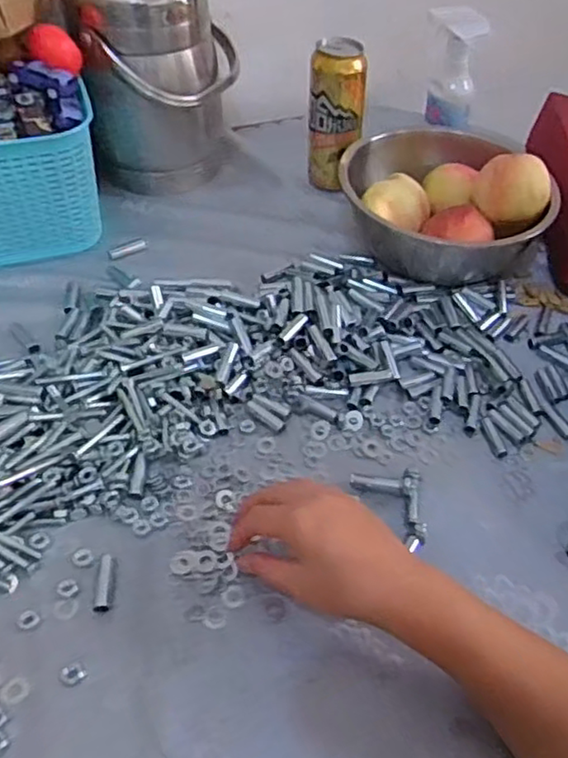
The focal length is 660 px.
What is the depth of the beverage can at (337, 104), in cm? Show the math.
Endpoints: (339, 36), (334, 192)
True size: about 18.7 cm
Apparent size = sqrt((339 - 334)^2 + (192 - 36)^2) = 156 px
Depth = focal length * true size / apparent size = 660 * 18.7 / 156 = 79.1 cm
